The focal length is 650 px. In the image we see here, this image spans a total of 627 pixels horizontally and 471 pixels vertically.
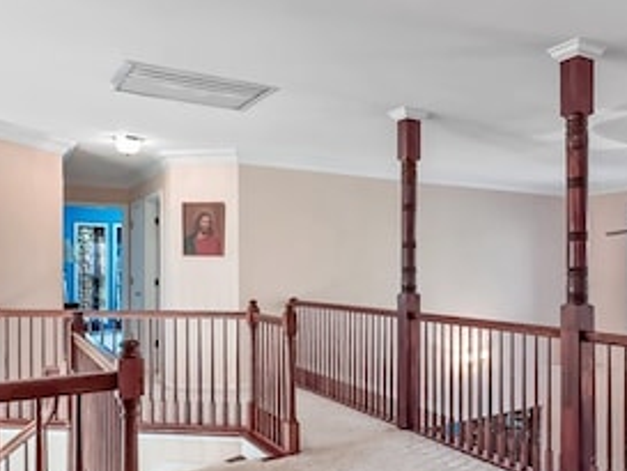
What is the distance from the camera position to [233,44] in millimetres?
3704

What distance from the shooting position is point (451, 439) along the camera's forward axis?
448 cm

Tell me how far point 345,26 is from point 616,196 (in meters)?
6.81

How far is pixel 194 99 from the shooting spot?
495 centimetres

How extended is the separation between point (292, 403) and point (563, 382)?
1959 mm

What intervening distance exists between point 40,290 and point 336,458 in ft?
12.1

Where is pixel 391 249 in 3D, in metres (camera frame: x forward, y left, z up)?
(7.92, -1.00, -0.17)

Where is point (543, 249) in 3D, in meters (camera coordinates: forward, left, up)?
(9.48, -3.54, -0.21)

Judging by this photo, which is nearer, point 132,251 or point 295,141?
point 295,141

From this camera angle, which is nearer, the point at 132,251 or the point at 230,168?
the point at 230,168

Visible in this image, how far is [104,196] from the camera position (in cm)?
958

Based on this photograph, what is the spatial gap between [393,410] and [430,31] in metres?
3.07

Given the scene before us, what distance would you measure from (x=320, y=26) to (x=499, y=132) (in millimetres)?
2794

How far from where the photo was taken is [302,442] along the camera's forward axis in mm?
4750

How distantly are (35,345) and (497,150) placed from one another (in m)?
4.63

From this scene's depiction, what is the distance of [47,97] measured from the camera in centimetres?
514

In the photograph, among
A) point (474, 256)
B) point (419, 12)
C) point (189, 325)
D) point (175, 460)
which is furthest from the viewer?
point (474, 256)

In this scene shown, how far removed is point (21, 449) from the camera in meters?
6.06

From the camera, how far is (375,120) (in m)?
5.34

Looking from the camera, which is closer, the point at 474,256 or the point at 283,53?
the point at 283,53

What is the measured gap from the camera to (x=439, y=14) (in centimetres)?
302

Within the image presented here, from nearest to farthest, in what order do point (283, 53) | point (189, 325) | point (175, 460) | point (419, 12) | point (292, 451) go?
point (419, 12), point (283, 53), point (292, 451), point (175, 460), point (189, 325)

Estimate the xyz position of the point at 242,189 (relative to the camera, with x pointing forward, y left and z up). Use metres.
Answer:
(7.15, 0.66, 0.47)
